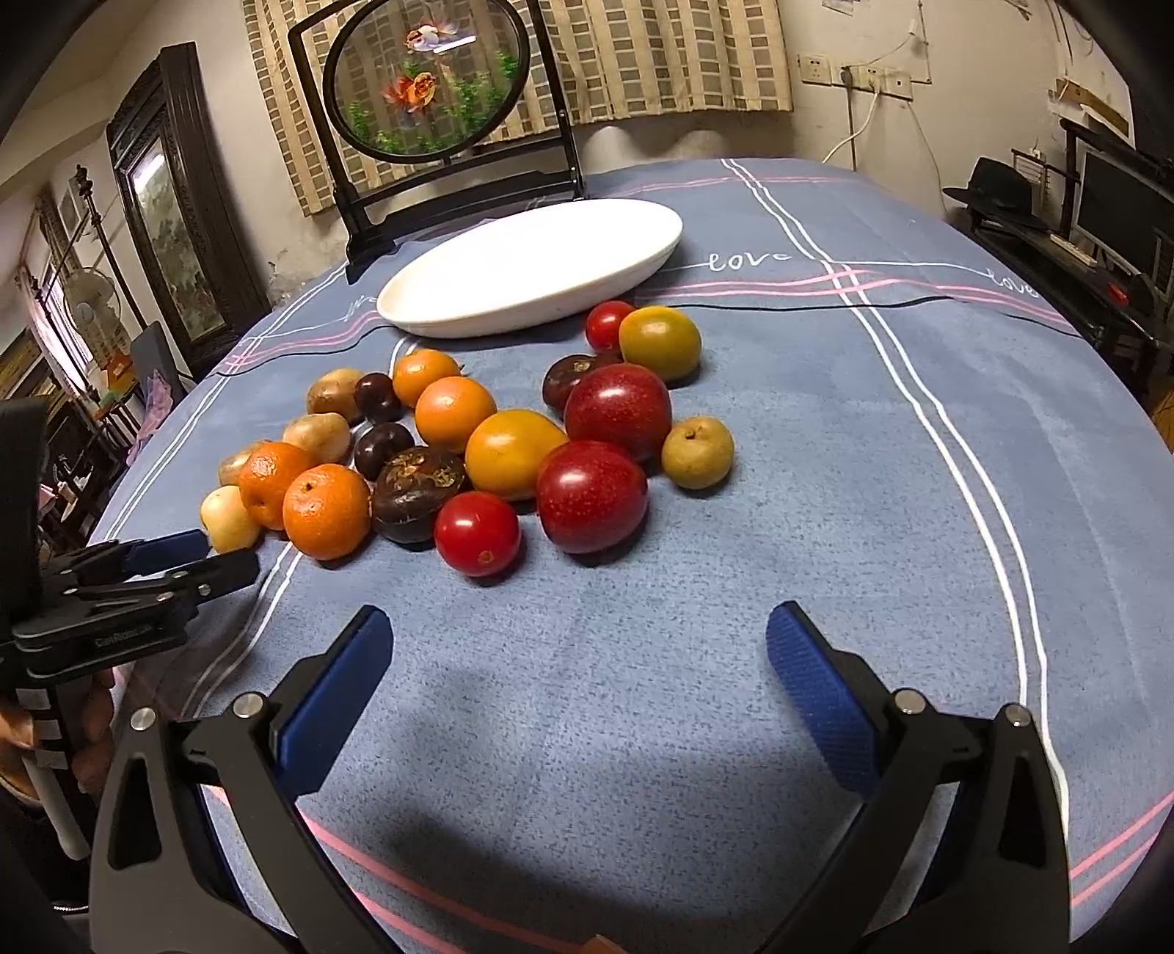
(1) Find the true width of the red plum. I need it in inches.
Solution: about 1.4 in
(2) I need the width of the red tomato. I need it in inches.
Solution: about 1.2 in
